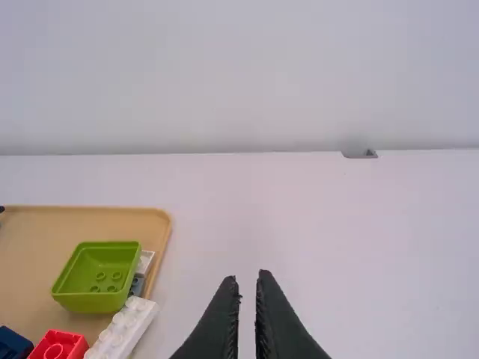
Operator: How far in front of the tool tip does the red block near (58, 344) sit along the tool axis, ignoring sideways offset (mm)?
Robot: I'd say 82 mm.
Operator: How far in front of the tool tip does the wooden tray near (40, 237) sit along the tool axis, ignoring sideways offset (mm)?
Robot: I'd say 229 mm.
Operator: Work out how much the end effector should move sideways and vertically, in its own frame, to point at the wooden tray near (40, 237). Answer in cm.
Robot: The gripper should go 26.1 cm to the left and 15.2 cm down.
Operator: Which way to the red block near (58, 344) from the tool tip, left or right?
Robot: Left, judging by the image.
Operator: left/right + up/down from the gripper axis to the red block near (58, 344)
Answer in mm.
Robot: The sideways and vertical offset from the gripper's axis to the red block near (58, 344) is 151 mm to the left and 147 mm down.
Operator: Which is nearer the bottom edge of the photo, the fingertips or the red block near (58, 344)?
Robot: The red block near (58, 344) is nearer the bottom of the photo than the fingertips.
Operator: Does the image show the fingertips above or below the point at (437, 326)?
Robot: In the image, the fingertips are above the point at (437, 326).
